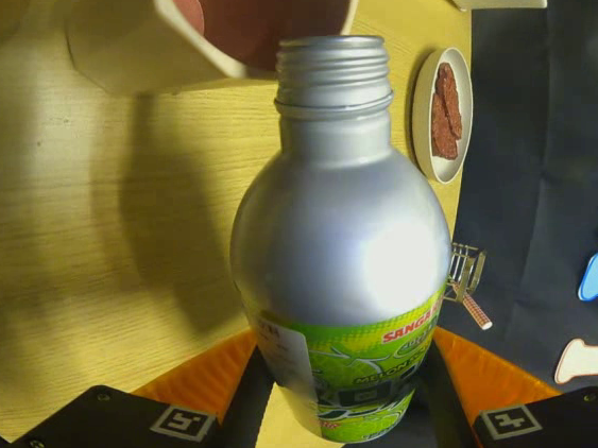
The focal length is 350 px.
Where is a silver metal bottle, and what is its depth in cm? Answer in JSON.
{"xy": [340, 240], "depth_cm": 7.6}
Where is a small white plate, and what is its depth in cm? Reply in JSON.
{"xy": [421, 134], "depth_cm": 40.4}
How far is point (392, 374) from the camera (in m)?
0.098
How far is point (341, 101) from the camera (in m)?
0.074
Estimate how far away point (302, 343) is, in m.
0.085
